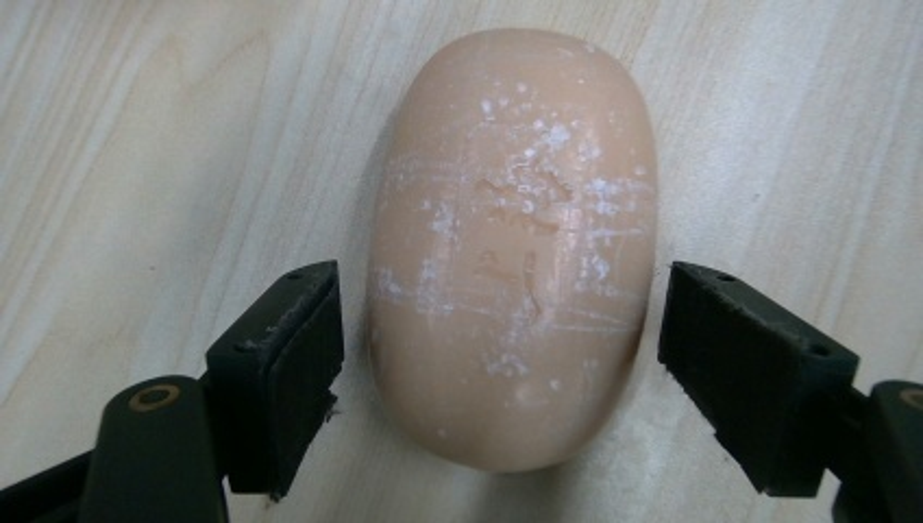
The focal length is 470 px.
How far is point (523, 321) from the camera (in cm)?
8.6
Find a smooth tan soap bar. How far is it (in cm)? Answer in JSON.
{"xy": [517, 212], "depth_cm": 8.6}
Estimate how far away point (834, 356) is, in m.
0.062
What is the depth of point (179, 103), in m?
0.118
